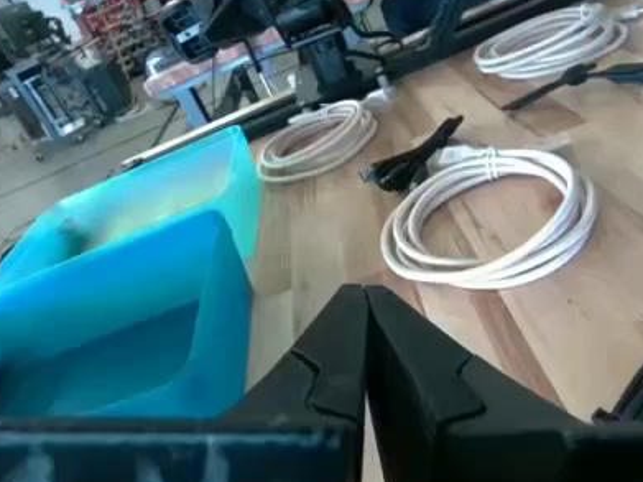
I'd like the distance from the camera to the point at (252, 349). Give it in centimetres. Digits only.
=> 37.2
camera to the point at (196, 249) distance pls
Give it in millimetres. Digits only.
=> 436
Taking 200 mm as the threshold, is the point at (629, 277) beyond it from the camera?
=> yes
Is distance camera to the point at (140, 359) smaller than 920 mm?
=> yes
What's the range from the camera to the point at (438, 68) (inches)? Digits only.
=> 27.3
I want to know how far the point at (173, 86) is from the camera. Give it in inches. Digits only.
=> 74.7
